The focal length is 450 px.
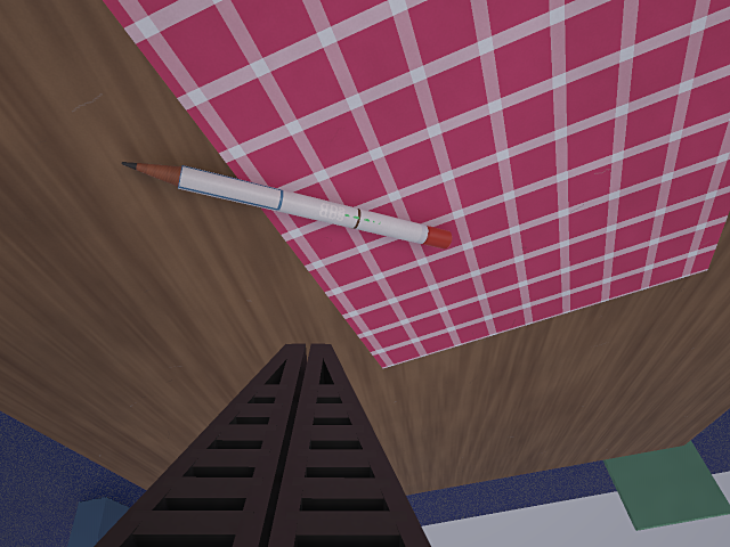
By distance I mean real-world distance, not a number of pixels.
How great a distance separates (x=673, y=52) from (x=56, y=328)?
306 millimetres

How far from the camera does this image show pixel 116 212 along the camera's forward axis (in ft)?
0.613

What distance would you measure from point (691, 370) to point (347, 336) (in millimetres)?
324

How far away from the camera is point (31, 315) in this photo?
0.746 feet

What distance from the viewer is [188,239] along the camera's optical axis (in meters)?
0.203

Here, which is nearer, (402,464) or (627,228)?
(627,228)

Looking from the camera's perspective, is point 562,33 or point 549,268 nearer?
point 562,33

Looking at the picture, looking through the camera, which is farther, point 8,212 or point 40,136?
point 8,212

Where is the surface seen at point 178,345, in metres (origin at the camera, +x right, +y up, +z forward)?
(-0.110, -0.043, 0.264)

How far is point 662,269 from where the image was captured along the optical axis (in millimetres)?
270

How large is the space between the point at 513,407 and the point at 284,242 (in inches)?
11.48

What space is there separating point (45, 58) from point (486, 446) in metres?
0.477

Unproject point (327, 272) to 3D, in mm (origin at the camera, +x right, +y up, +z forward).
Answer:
(-19, 0, 232)

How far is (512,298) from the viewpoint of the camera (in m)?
0.272

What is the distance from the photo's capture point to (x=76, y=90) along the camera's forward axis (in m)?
0.148

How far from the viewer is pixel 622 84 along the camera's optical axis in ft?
0.566

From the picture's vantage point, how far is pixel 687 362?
38.2cm
